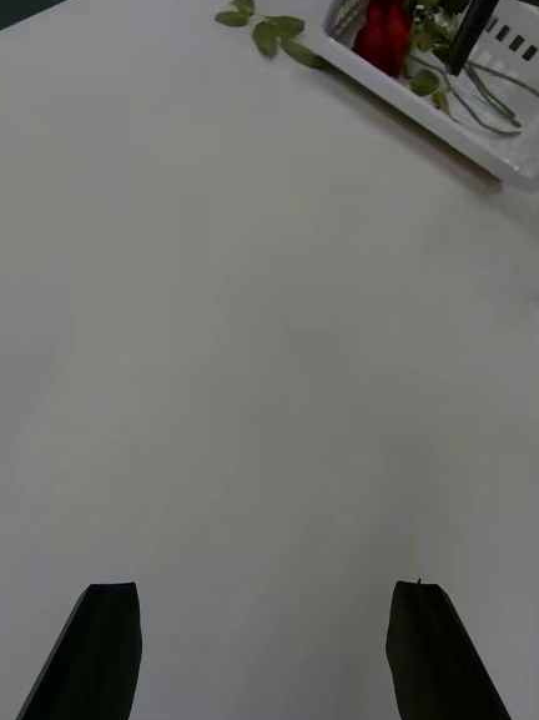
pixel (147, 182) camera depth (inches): 17.2
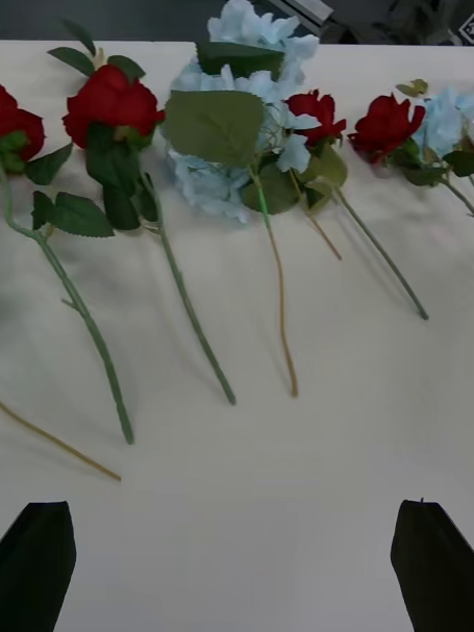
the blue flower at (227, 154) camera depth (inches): 15.2
